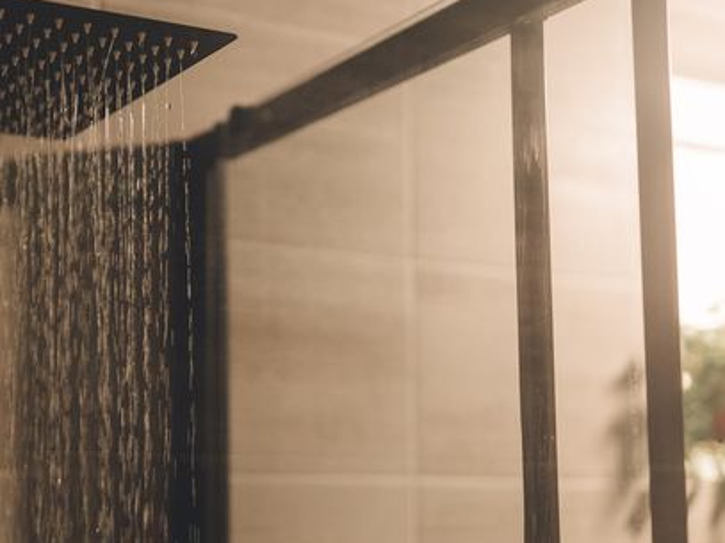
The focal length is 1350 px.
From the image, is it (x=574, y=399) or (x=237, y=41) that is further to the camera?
(x=237, y=41)

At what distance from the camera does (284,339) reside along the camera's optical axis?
1.44 metres

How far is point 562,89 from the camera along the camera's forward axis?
1079 millimetres

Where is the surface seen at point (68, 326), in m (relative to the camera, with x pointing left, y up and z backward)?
(0.30, -0.06, -1.36)

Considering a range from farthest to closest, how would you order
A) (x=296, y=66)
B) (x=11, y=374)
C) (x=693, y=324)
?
1. (x=296, y=66)
2. (x=11, y=374)
3. (x=693, y=324)

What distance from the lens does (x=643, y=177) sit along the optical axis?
0.99 meters

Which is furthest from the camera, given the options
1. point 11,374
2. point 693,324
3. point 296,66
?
point 296,66

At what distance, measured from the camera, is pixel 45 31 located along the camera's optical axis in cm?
108

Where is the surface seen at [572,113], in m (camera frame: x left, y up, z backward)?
(-0.16, 0.12, -1.07)

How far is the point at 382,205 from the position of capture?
1300 mm

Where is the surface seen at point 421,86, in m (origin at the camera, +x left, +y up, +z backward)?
(-0.05, 0.17, -1.23)

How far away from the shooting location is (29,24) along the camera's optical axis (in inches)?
41.8

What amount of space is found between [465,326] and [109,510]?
45 centimetres

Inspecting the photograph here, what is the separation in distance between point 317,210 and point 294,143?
0.26ft

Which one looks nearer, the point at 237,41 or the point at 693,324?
the point at 693,324

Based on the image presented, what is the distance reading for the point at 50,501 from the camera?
52.0 inches

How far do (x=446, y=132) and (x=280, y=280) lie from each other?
32cm

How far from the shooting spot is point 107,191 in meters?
1.38

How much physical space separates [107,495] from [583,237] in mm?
583

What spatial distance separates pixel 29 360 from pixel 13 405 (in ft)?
0.16

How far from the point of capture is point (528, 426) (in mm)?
1091

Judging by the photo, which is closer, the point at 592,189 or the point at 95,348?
the point at 592,189

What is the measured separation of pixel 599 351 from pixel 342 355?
0.41m
